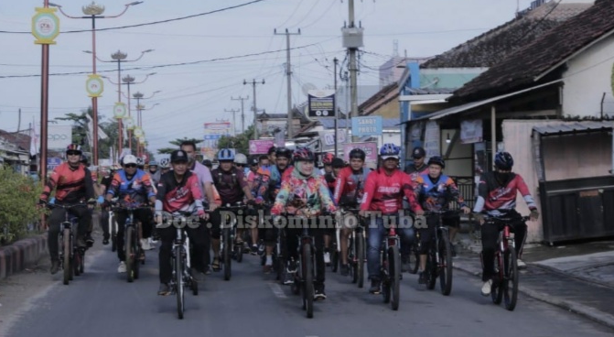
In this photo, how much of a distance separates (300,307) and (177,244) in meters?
1.74

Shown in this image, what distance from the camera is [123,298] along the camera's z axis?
12.2 metres

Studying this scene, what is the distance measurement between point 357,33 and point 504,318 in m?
21.7

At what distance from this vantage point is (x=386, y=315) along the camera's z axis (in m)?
10.6

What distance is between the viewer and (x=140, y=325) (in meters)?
9.80

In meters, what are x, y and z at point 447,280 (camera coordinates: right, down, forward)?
(1.87, 1.50, 12.24)

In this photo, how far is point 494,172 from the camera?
11.5m

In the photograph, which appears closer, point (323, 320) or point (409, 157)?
point (323, 320)

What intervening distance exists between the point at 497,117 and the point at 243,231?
27.9 ft

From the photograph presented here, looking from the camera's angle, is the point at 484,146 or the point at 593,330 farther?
the point at 484,146

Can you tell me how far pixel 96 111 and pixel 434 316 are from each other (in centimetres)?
3151

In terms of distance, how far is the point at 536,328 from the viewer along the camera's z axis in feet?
32.4

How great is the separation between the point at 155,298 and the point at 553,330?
5.13 meters

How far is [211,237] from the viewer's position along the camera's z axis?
14634 millimetres

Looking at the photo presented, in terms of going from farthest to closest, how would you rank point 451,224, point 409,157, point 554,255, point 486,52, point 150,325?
point 486,52 > point 409,157 > point 554,255 > point 451,224 > point 150,325

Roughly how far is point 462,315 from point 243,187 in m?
5.30

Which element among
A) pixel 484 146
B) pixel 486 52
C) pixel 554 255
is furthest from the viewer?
pixel 486 52

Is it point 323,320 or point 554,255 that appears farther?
point 554,255

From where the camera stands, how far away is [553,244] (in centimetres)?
1863

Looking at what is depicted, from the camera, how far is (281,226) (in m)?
11.1

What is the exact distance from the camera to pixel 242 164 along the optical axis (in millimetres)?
16330

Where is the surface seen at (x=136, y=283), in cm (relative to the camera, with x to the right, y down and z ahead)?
(-258, 174, 1387)

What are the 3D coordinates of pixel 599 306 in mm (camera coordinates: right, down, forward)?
(3632, 1708, 11344)
